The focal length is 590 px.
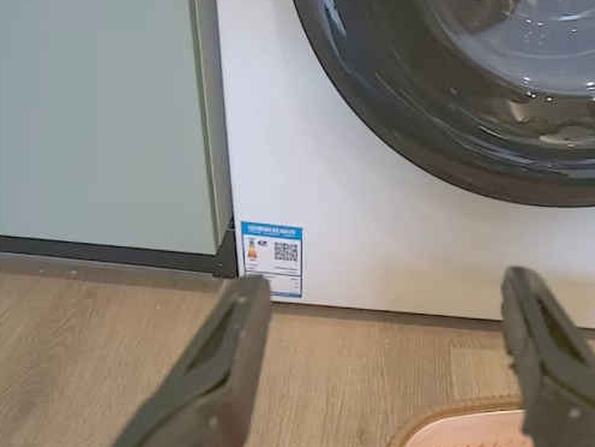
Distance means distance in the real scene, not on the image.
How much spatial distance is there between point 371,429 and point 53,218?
1.393ft

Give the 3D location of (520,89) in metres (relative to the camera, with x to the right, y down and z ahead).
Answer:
(0.196, -0.119, 0.496)

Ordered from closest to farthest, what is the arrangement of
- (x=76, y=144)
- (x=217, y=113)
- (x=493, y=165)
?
(x=493, y=165) < (x=217, y=113) < (x=76, y=144)

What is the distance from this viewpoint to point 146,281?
0.81 metres

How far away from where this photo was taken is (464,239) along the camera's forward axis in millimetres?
619

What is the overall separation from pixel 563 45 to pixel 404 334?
39.1cm

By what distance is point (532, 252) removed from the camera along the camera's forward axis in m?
0.62

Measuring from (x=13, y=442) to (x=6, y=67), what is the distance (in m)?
0.36

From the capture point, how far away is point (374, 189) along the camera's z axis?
59.7 centimetres

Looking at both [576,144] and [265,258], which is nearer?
[576,144]

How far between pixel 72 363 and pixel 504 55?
566mm

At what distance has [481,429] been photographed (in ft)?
1.55

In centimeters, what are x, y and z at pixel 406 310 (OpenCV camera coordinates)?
(13.2, 10.7, 71.0)

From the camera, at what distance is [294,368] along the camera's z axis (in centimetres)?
68.6

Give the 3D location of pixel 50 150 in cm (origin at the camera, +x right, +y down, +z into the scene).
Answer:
(-24.9, -7.5, 64.9)

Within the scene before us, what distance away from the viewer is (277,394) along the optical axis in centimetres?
65.8

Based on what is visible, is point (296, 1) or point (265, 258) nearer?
point (296, 1)

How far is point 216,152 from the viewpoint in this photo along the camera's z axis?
613 millimetres

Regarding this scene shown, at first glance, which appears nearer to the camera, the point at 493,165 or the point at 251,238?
the point at 493,165

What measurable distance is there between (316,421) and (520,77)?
1.330ft

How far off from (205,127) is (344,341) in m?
0.30

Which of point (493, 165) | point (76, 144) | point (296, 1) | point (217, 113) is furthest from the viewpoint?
point (76, 144)

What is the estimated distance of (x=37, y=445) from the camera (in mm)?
630
